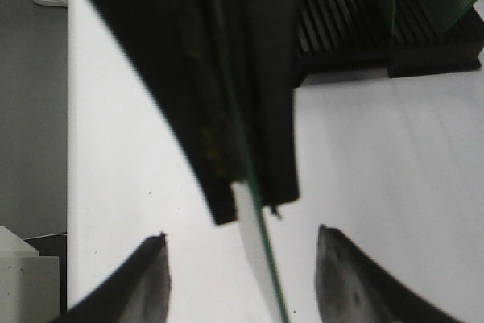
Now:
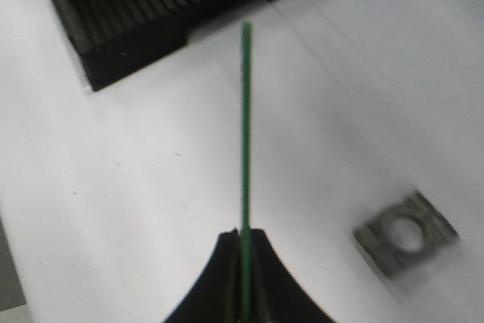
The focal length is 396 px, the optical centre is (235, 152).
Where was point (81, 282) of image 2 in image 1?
hidden
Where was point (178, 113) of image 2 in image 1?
hidden
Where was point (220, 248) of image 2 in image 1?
on the gripper
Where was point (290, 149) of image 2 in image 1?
[365, 233]
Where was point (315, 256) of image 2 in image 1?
out of view
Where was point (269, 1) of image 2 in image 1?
[391, 77]
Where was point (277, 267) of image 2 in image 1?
on the gripper
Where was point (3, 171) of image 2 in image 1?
[86, 135]
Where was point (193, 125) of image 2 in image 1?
hidden
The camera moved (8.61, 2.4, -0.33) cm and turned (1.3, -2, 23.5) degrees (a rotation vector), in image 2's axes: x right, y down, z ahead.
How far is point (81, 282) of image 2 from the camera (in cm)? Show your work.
Same point in image 1: hidden, so can't triangulate
Estimated depth ≈ 27.9 cm
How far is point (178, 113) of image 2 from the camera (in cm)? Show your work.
Same point in image 1: hidden, so can't triangulate
Estimated depth ≈ 33.3 cm
